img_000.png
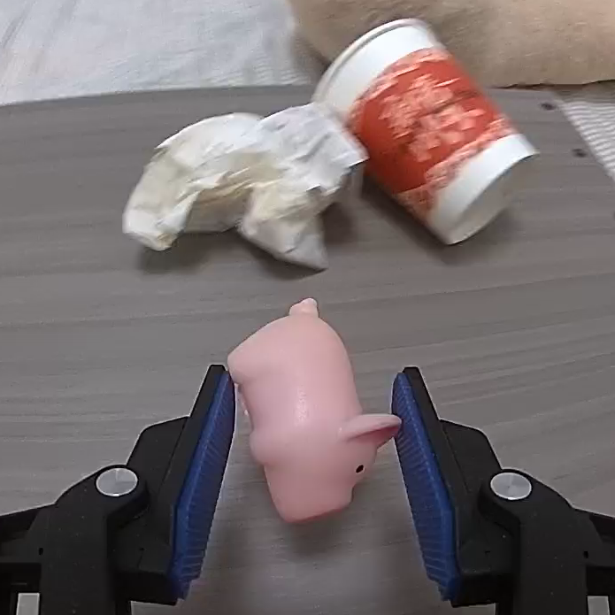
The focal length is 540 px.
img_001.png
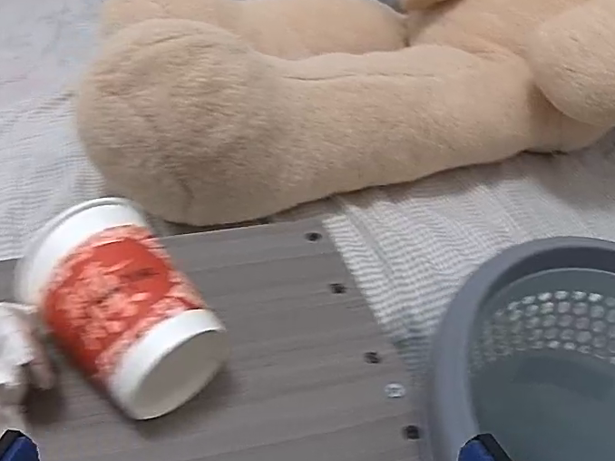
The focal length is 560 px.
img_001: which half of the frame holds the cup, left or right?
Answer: left
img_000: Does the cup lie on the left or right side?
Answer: right
